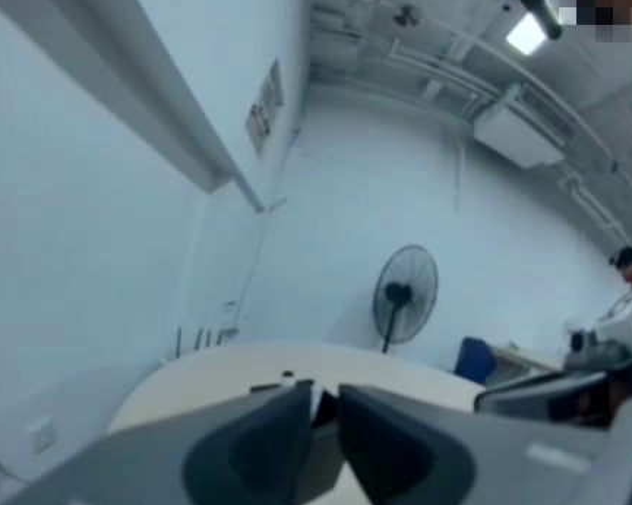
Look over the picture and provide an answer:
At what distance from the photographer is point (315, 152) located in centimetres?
195.5

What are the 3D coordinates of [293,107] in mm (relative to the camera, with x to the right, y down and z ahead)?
(-201, -1261, 1760)

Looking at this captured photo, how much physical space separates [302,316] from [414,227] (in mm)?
1286

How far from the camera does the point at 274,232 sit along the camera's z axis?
72.69 inches

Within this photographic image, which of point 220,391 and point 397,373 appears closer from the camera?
point 220,391

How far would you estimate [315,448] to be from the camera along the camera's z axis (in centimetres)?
15.5

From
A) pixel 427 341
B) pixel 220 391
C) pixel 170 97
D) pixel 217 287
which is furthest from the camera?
pixel 427 341

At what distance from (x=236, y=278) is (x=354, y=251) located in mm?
987

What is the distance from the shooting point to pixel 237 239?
146.9 cm

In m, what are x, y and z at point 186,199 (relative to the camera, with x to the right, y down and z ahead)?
(-0.611, -0.259, 0.965)

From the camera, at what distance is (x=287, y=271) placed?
181.3 centimetres

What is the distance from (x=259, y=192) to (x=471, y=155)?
2.269 m

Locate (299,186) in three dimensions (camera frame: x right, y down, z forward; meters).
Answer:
(-0.147, -0.577, 1.906)

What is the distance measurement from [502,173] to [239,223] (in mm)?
2847

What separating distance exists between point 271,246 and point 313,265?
0.389 m

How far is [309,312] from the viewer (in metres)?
1.783

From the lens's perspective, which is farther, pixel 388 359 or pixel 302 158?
pixel 302 158

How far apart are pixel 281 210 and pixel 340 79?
1.499 metres

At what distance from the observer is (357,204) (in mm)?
1915

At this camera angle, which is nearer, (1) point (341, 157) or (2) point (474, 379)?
(2) point (474, 379)

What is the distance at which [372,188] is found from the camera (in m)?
1.941

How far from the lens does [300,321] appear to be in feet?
5.808

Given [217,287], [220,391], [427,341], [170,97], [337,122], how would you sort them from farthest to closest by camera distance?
[337,122] > [427,341] > [217,287] > [170,97] > [220,391]
